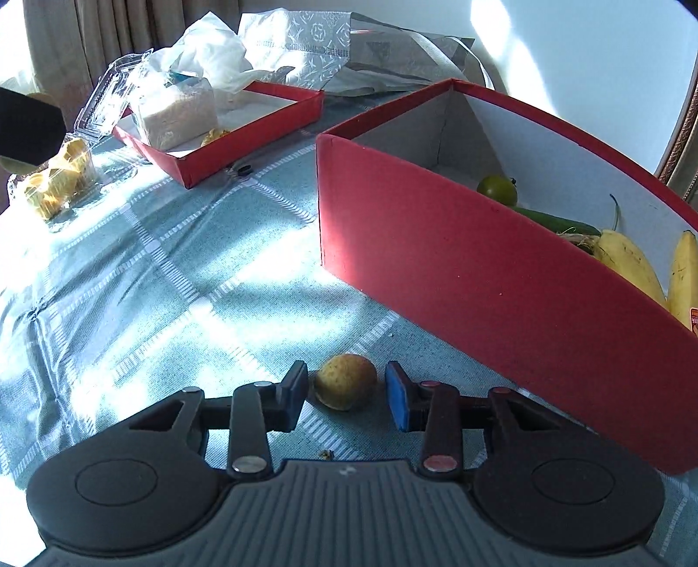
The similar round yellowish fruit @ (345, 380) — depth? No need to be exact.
From the lens, the similar round yellowish fruit @ (345, 380) is about 13 centimeters away.
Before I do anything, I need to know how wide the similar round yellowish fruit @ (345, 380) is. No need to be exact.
Side to side, the width of the similar round yellowish fruit @ (345, 380) is about 3 centimeters.
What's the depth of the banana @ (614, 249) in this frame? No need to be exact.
From where the picture was taken, the banana @ (614, 249) is about 16 centimeters away.
